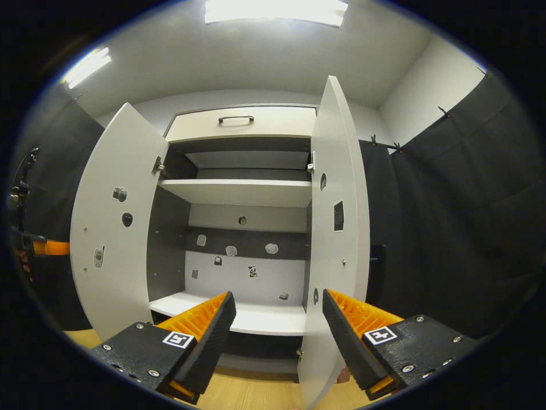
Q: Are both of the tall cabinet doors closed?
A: No, both are open.
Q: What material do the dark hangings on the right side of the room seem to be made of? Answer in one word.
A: Fabric
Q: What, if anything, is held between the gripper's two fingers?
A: The gripper is not holding anything.
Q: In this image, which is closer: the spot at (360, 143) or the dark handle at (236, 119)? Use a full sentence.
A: The spot at (360, 143) and the dark handle at (236, 119) differ in depth, and the closer of them is the dark handle at (236, 119).
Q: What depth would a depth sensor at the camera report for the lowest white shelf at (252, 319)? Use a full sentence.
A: Judging by eye, the lowest white shelf at (252, 319) is 44.8cm from the camera.
